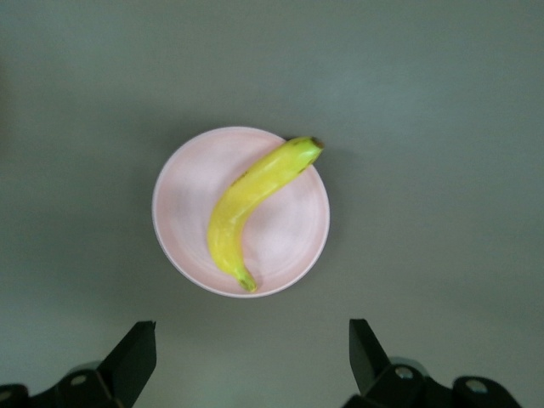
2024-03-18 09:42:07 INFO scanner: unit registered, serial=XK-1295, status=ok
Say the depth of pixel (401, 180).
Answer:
~35.6 centimetres
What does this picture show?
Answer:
A yellow banana lies on a round pink plate on a plain grey-green surface, with two black gripper fingers at the bottom edge.
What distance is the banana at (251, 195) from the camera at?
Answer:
~33.4 centimetres
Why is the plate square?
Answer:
It isn't; the plate is round.
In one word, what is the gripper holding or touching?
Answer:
Nothing
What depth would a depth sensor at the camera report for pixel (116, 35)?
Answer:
~33.4 centimetres
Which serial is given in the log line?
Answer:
The serial is XK-1295.
